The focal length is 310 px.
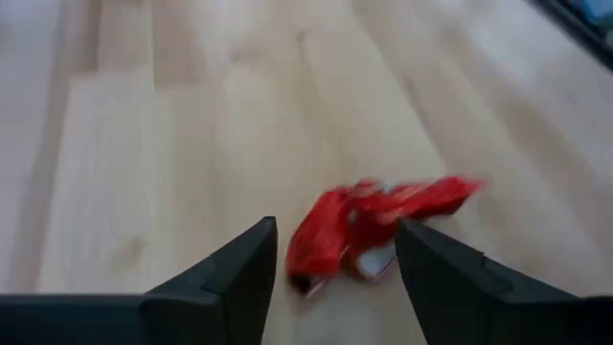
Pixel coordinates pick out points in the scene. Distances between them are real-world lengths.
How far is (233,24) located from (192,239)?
148 mm

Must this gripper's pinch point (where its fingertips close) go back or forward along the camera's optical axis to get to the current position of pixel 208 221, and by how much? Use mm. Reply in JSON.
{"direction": "forward", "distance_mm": 21}

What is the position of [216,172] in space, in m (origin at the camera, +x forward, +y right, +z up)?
(0.143, -0.043, 0.001)

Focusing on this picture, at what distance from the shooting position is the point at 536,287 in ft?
0.20

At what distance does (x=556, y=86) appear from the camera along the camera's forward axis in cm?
18.6

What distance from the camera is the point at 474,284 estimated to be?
63 mm

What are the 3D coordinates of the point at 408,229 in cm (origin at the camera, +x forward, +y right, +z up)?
(9.4, 3.0, -1.6)

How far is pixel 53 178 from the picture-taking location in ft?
0.45

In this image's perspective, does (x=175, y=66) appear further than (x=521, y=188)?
Yes

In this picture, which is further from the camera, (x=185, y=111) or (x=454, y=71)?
(x=454, y=71)

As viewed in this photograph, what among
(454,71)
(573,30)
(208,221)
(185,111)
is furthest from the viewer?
(573,30)

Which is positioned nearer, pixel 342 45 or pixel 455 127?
pixel 455 127

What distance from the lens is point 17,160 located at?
142 millimetres

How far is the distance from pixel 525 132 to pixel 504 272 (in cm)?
13.0

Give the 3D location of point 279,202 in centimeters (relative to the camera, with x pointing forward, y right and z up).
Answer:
(13.6, -1.3, -1.2)

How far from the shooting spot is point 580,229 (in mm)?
135

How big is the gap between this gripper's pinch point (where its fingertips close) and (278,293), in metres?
0.03

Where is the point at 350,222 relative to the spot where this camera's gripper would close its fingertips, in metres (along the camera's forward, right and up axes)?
(0.001, 0.004, 0.002)

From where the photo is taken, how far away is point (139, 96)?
0.17 meters

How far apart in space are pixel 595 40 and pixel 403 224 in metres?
0.22

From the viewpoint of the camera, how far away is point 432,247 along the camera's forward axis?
0.261 feet

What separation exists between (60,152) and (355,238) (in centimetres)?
14.2

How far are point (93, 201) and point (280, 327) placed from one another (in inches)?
3.78

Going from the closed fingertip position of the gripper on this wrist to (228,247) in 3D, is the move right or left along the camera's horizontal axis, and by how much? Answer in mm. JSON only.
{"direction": "left", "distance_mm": 31}

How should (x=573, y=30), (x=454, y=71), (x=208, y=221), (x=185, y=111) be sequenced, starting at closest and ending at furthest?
1. (x=208, y=221)
2. (x=185, y=111)
3. (x=454, y=71)
4. (x=573, y=30)

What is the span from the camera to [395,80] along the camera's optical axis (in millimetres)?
182

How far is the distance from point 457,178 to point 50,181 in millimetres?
172
